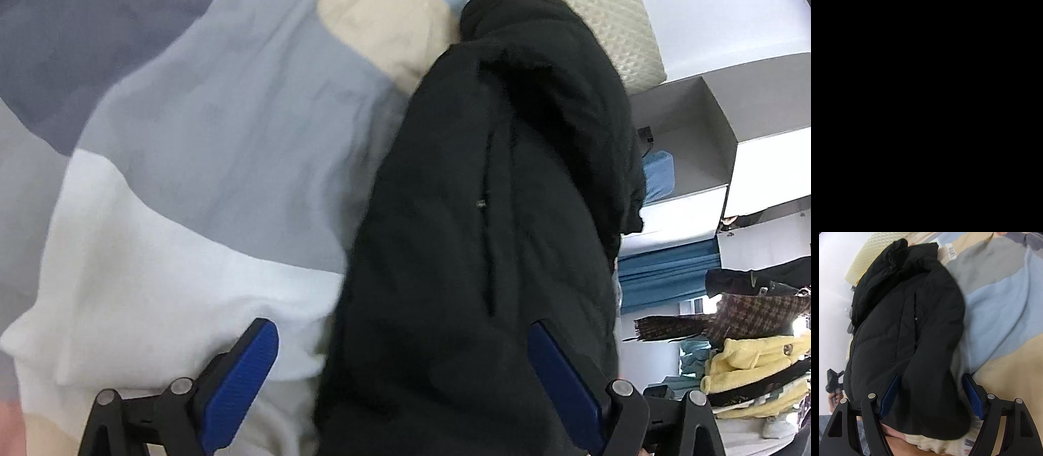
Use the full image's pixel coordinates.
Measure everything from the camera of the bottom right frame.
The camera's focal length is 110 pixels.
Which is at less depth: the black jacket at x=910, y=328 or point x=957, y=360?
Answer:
Point x=957, y=360
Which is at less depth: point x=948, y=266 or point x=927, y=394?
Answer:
Point x=927, y=394
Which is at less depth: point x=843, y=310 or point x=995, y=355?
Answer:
Point x=995, y=355
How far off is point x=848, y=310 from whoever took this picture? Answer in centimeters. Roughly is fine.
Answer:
117 cm
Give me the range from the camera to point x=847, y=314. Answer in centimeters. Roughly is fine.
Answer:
133 cm
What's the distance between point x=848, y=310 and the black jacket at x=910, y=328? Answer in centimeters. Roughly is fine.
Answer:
163 cm
